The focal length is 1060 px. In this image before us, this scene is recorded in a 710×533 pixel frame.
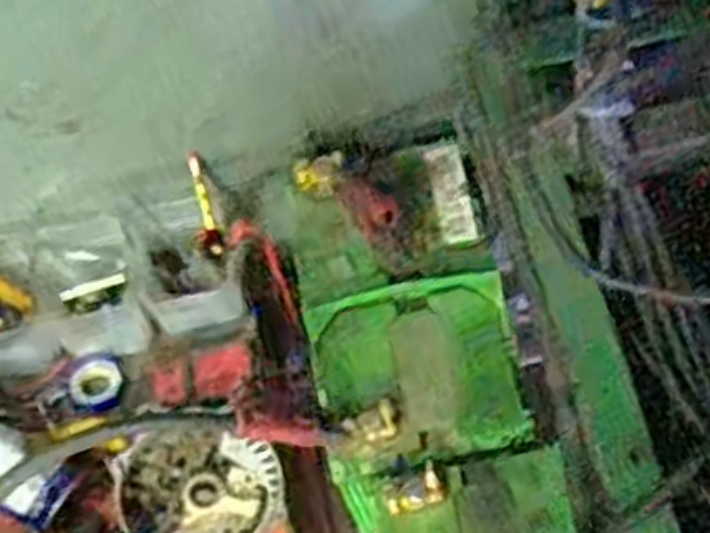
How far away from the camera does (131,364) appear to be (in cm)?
104.8

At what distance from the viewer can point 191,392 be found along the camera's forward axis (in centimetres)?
103.2

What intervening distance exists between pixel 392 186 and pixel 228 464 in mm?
290

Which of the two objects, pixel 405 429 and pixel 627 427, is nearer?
pixel 627 427

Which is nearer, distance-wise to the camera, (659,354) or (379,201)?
(659,354)

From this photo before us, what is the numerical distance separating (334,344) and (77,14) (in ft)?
1.095

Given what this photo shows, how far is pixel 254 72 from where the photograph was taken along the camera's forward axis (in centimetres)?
92.0

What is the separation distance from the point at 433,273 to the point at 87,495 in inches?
14.20

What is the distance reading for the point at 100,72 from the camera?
941 millimetres

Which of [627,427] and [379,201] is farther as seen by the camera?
[379,201]

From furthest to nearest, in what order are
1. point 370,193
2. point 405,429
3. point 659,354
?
point 370,193
point 405,429
point 659,354

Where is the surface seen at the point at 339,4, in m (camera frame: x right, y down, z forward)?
(-0.010, -0.205, 0.870)

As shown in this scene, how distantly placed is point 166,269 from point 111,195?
0.084 meters

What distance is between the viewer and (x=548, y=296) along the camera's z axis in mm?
726

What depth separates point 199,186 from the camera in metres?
1.002

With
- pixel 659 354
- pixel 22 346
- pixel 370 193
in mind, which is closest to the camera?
pixel 659 354

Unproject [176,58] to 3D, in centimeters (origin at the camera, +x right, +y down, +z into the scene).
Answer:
(-14.4, -16.9, 92.7)

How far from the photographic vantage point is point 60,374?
3.529 feet

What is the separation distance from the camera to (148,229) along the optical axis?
1029 mm

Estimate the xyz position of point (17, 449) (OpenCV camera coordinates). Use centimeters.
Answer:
(-30.0, 16.6, 98.4)

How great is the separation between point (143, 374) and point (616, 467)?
0.510 m

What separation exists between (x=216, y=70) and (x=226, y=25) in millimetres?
44

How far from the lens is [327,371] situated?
2.948 feet
